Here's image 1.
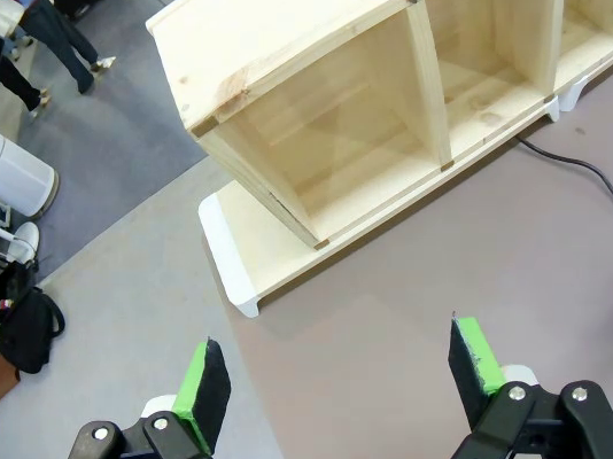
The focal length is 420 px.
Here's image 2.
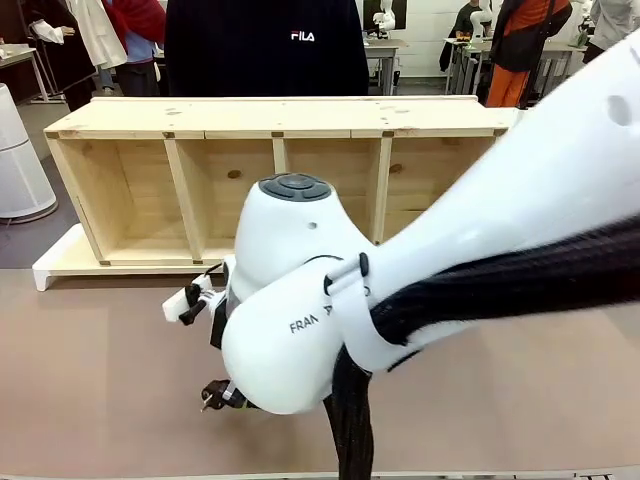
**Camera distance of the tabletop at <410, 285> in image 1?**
532 millimetres.

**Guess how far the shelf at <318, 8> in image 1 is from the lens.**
295 millimetres.

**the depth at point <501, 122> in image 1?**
491 millimetres.

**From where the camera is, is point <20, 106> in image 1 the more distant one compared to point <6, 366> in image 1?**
Yes.

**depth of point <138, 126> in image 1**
2250 millimetres.

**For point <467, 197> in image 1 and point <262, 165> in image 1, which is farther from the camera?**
Point <467, 197> in image 1.

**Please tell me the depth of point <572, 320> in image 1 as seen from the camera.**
436 millimetres.

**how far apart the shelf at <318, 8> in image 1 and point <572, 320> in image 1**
453 millimetres.

